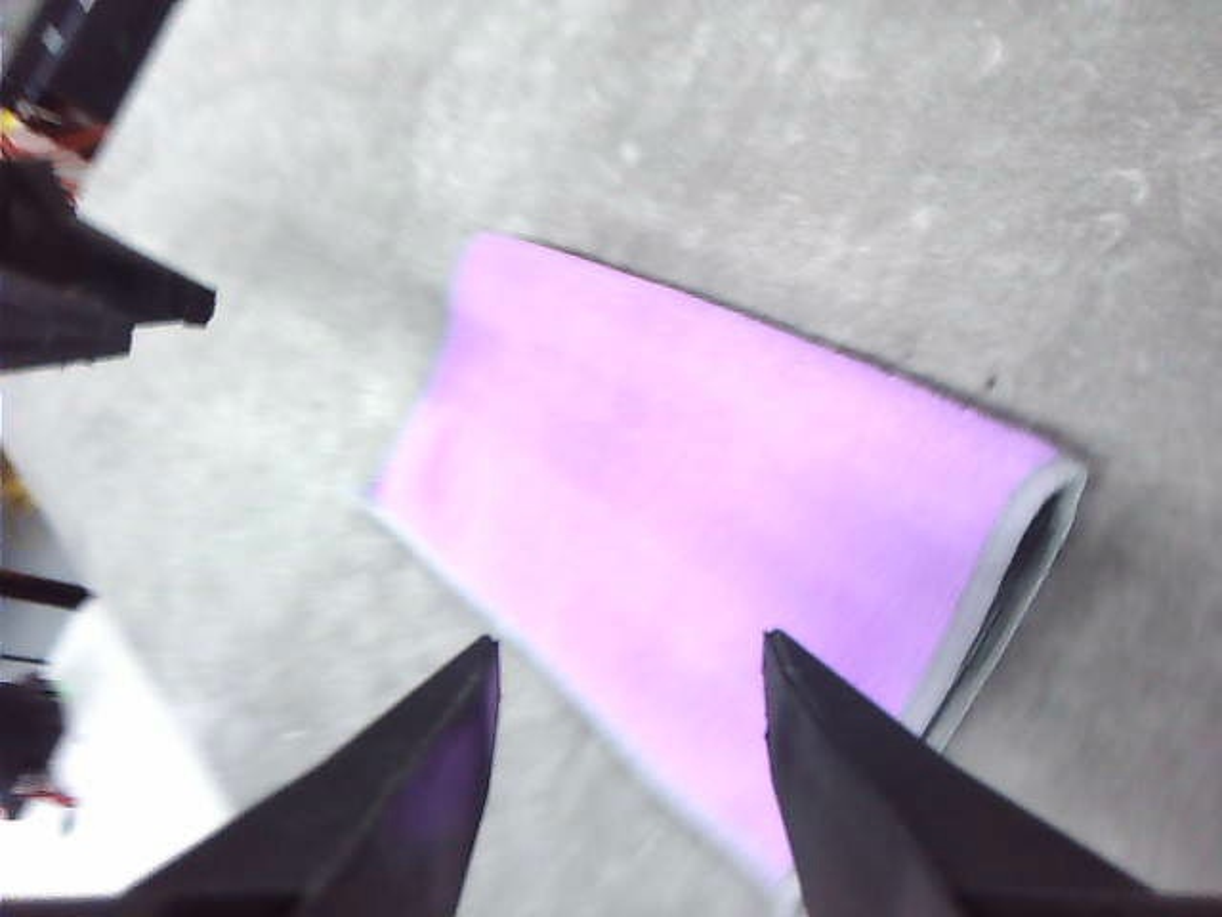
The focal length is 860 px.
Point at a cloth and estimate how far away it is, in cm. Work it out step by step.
Location: (707, 509)
Opposite edges: (613, 739), (791, 335)
Span in pixels = sqrt((791 - 613)^2 + (739 - 335)^2) = 441 px
Physical span: about 12.7 cm
Distance from the camera = focal length * physical span / span in pixels = 860 * 12.7 / 441 = 24.8 cm
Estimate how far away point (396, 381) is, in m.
0.373
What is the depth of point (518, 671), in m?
0.281
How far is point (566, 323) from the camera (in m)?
0.294
